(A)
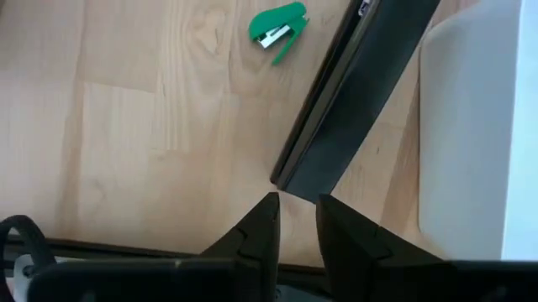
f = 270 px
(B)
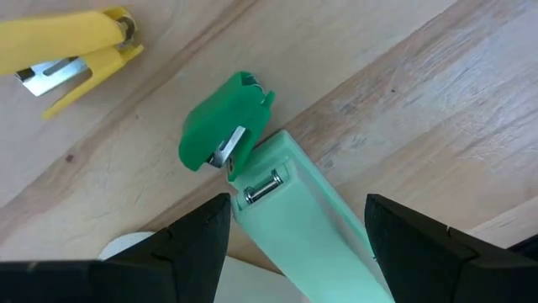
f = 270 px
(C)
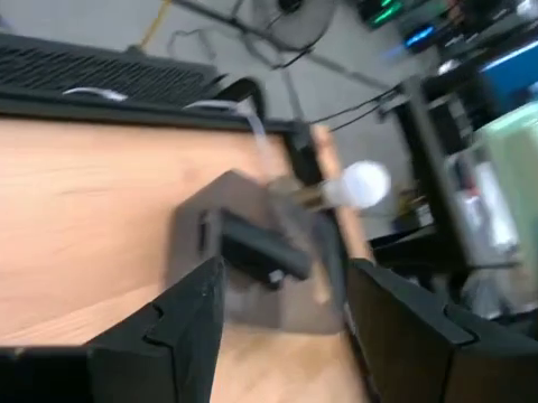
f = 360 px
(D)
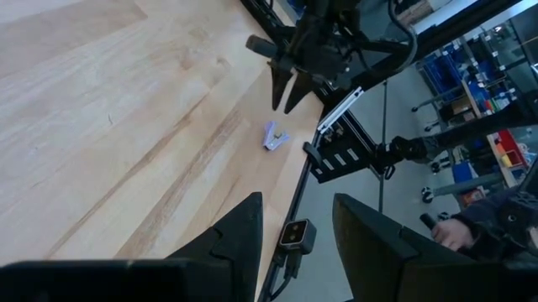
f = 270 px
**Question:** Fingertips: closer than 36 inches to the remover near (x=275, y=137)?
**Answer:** Yes

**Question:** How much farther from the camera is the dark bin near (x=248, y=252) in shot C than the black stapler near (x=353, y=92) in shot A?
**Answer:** 9.3 inches

